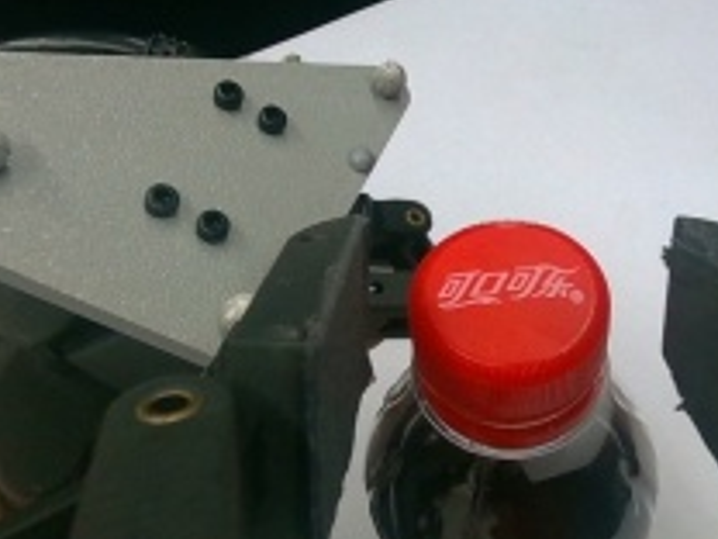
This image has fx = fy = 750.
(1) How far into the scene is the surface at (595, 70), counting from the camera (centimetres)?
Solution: 43.9 centimetres
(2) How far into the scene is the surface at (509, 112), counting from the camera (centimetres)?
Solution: 42.9 centimetres
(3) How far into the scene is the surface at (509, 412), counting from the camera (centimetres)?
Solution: 11.5 centimetres
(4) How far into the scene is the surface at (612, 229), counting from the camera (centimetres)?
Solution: 36.7 centimetres
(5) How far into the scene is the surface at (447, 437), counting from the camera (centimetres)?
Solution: 13.0 centimetres
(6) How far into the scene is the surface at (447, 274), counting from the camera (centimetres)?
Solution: 10.9 centimetres
